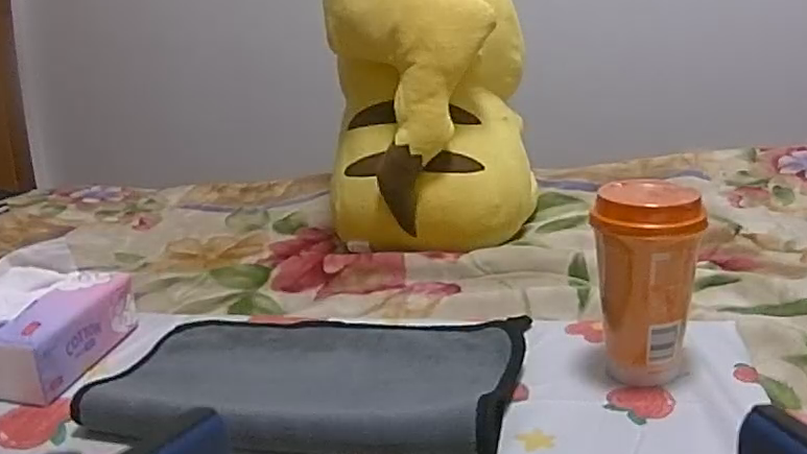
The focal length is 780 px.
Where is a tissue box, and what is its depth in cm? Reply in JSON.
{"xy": [23, 359], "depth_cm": 51.4}
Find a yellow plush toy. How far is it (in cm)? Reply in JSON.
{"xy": [423, 25], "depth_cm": 80.6}
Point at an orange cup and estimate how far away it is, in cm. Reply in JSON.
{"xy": [649, 222], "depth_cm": 50.7}
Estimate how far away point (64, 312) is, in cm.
56.5
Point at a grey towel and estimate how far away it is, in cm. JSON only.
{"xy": [325, 392], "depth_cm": 52.5}
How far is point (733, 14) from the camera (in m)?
1.78
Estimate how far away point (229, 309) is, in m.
0.77
